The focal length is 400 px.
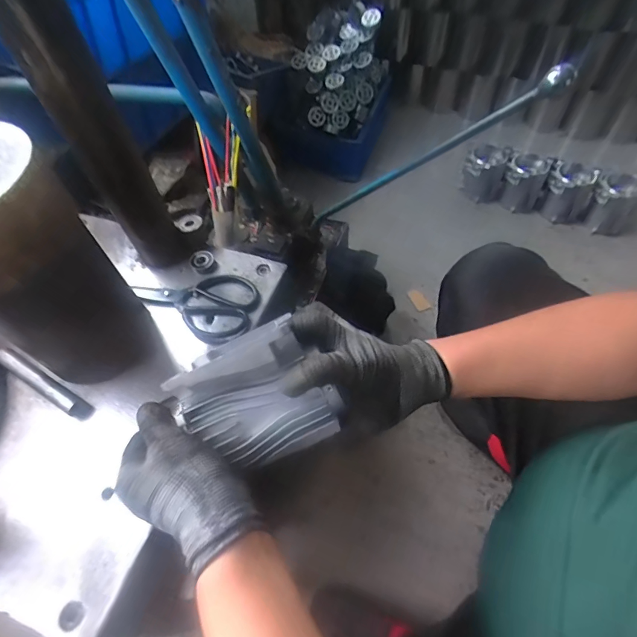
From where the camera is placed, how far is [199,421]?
13.78 inches

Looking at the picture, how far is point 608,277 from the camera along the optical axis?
1.101 m

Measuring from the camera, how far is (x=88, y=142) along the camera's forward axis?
424 mm

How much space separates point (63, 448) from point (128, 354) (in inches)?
4.72

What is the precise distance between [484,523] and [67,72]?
876 millimetres

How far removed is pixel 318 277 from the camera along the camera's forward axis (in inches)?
30.73

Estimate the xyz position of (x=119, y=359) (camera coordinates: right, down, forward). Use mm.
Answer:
(-239, 49, 485)

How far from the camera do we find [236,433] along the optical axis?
35.1 cm

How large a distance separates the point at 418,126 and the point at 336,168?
1.006 feet

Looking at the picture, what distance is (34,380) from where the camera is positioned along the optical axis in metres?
0.463

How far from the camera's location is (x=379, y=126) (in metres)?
1.241

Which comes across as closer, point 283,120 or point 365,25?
point 365,25

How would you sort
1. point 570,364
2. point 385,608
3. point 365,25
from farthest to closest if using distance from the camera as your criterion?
1. point 365,25
2. point 385,608
3. point 570,364

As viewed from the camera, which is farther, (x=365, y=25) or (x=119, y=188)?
(x=365, y=25)

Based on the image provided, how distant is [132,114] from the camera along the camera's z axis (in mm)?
756

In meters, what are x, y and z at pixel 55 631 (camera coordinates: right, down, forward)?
(-0.230, 0.274, 0.354)

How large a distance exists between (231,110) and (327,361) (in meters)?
0.394

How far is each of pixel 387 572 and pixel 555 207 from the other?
38.67 inches

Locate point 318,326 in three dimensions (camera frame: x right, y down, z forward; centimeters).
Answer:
(0.0, 0.7, 35.6)

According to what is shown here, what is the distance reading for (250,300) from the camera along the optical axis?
53.1 cm

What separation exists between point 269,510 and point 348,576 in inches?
7.00

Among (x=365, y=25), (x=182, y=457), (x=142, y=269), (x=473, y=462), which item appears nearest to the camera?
(x=182, y=457)

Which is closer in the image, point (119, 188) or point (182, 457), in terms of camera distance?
point (182, 457)
